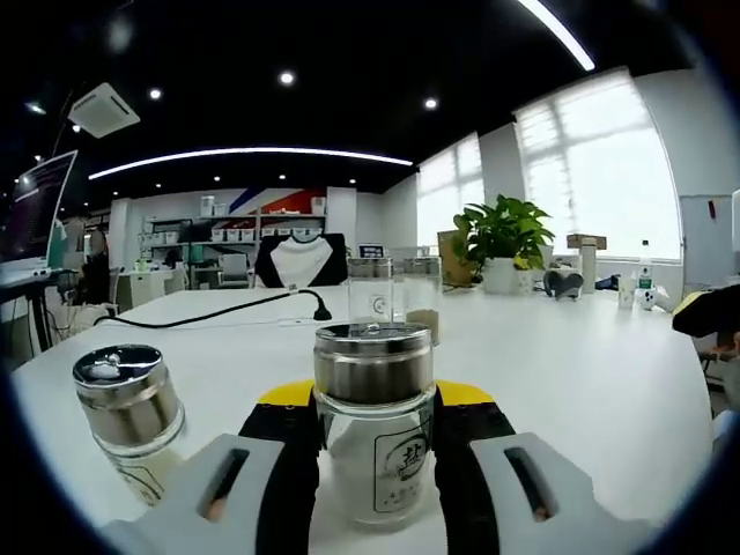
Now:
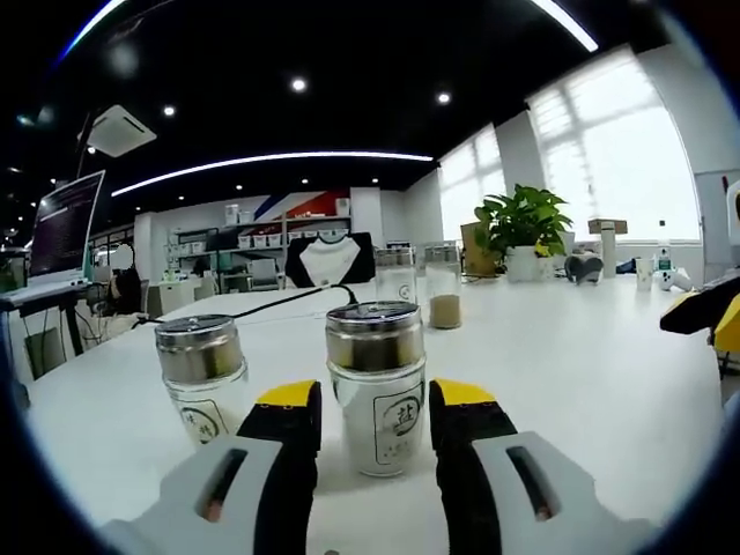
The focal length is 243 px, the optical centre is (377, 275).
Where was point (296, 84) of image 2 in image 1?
[284, 78]
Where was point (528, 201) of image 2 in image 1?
[510, 213]
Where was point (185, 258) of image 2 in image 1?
[158, 248]
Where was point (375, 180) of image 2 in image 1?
[352, 181]
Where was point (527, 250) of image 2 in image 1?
[506, 262]
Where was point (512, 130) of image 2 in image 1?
[496, 140]
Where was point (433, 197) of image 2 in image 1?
[409, 201]
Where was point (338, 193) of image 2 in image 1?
[314, 192]
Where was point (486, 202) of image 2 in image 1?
[466, 211]
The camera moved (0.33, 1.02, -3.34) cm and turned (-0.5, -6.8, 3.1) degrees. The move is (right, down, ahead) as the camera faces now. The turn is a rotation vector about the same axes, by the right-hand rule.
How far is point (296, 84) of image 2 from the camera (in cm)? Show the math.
In image 1: (284, 78)
Lens distortion: too large to triangulate
Depth by eye ≈ 168.7 cm
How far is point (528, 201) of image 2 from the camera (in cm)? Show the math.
In image 1: (510, 213)
Lens distortion: too large to triangulate
Depth by eye ≈ 73.7 cm
